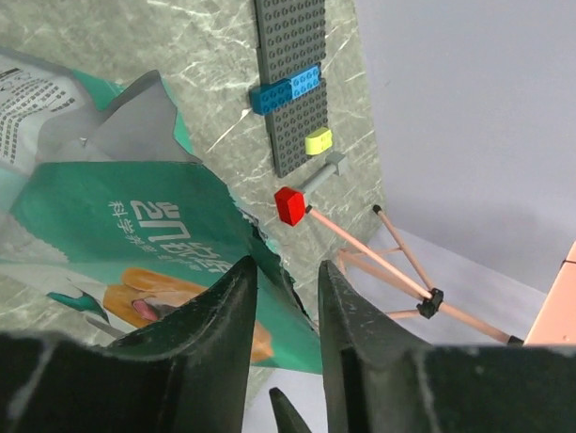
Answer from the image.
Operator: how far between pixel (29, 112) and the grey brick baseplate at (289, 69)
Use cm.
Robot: 42.5 centimeters
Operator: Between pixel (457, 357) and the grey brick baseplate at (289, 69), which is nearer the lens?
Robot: pixel (457, 357)
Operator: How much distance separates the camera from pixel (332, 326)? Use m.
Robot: 0.087 meters
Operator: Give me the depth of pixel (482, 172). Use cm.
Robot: 79.3 centimeters
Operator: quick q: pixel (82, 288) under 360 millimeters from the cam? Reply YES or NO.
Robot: YES
